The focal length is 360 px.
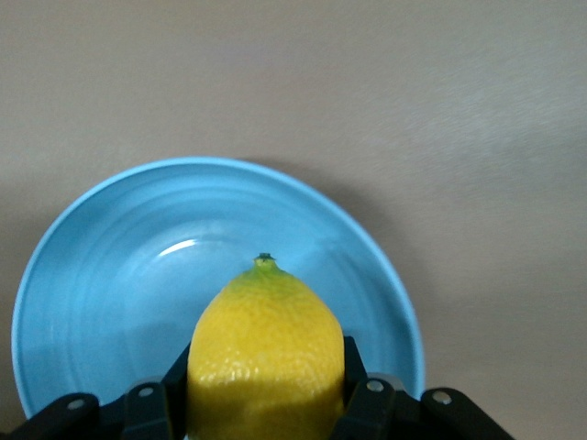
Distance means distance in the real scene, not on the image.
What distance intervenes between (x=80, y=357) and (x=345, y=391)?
5.90 inches

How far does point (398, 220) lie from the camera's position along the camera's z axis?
0.564 feet

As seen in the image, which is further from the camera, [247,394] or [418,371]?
[418,371]

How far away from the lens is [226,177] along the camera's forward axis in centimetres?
16.2

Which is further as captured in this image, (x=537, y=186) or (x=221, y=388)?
(x=537, y=186)

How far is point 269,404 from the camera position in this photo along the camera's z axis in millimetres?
105

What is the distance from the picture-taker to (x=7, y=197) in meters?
0.196

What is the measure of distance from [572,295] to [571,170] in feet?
0.193

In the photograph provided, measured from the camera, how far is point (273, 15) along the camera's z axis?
16.8cm

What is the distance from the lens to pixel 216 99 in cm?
17.6

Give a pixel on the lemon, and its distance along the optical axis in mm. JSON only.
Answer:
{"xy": [263, 352], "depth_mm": 110}

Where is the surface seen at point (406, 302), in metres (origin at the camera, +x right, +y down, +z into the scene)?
(0.047, 0.034, 0.151)

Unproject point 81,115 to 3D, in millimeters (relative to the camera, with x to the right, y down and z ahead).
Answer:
(-113, -56, 186)

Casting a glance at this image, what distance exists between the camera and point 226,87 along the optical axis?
0.573 feet

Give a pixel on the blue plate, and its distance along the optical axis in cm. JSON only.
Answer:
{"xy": [111, 275], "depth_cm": 18.3}

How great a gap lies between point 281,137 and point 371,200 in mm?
54

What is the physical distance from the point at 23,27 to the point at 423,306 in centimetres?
25.1

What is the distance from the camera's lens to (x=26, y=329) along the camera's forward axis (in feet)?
0.591

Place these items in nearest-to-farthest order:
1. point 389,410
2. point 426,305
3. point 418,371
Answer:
1. point 389,410
2. point 418,371
3. point 426,305
